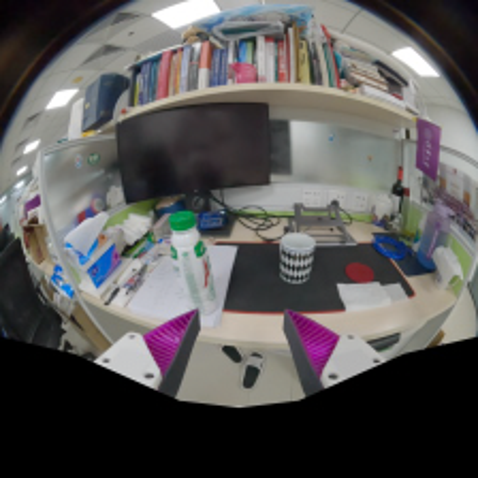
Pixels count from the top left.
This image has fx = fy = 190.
If the picture were rotated 90 degrees to the left, would the monitor sit below or above the patterned black-and-white cup?
a. below
b. above
Answer:
a
If someone looked at this image through the back of the sheet, on which side of the patterned black-and-white cup would they see the monitor, right or left?
a. left
b. right
Answer:
b
With only the camera's flash as light, would the monitor receive more flash light than the patterned black-and-white cup?
a. no
b. yes
Answer:
a
If a loop walks image rows from top to bottom, which of the patterned black-and-white cup or the monitor does it hit last?
a. the patterned black-and-white cup
b. the monitor
Answer:
a
If the true camera distance of the monitor were mistakenly recorded as the distance of the patterned black-and-white cup, would the recorded value for the patterned black-and-white cup be too high or too low?
a. too high
b. too low
Answer:
a
